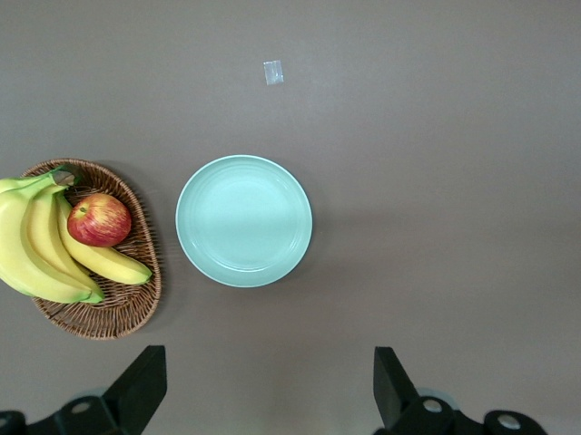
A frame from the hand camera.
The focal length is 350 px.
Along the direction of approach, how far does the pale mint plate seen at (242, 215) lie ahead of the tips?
370 mm along the approach axis.

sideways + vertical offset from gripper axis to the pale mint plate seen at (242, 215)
It's 66 mm left and 39 mm up in the gripper's frame.

